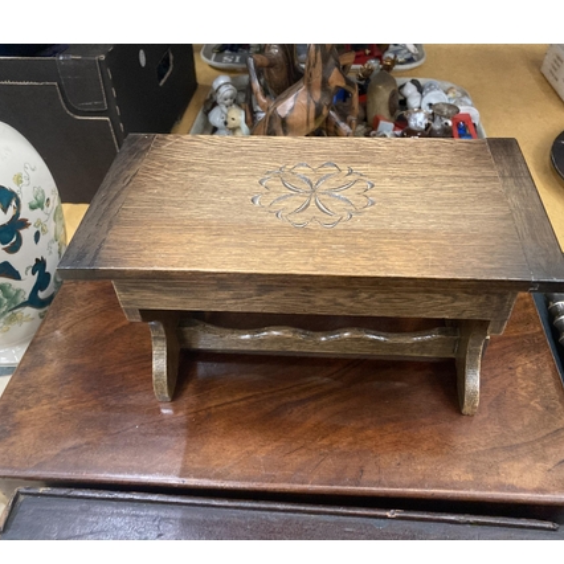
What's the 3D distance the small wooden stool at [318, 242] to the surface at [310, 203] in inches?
~1.7 inches
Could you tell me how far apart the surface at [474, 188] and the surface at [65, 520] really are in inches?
~14.0 inches
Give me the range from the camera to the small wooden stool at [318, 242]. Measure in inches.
~21.7 inches
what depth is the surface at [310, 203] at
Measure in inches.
~23.0 inches
